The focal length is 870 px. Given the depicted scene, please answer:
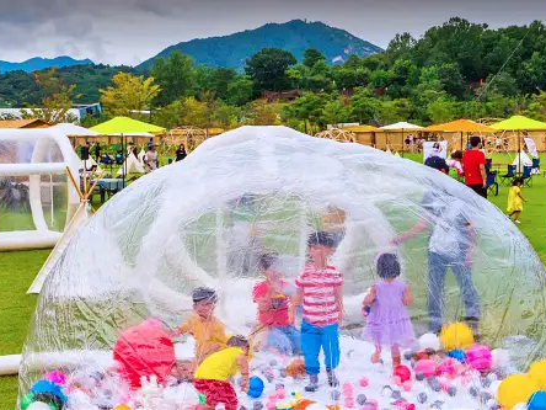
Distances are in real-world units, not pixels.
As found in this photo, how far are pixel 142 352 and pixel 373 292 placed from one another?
61.1 inches

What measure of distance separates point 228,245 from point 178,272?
393mm

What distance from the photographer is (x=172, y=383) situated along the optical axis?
5417 millimetres

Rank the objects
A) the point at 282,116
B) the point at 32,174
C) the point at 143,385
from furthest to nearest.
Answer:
the point at 282,116
the point at 32,174
the point at 143,385

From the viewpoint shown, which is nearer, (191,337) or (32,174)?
(191,337)

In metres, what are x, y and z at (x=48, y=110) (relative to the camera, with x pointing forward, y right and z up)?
(60.26, -15.71, 6.63)

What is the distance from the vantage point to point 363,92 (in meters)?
80.0

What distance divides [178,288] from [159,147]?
150 ft

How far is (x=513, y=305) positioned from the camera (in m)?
5.81

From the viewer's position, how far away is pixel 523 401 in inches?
216

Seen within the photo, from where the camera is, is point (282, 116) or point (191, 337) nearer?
point (191, 337)

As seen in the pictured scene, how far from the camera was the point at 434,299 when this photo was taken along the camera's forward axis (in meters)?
5.71

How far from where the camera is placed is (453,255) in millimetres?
5865

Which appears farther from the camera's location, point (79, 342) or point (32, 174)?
point (32, 174)

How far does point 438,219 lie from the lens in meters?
5.90

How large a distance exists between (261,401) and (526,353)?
5.76ft

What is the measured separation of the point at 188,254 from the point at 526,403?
7.83 feet

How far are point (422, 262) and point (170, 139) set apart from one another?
5239cm

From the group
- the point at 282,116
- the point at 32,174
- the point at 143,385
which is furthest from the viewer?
the point at 282,116

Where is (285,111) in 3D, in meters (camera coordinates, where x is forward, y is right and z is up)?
(70.63, 1.04, 7.60)

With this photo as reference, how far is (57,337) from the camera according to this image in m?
5.80

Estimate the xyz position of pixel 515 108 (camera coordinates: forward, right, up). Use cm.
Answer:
(6894, 1911, 755)

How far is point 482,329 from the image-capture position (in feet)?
18.8
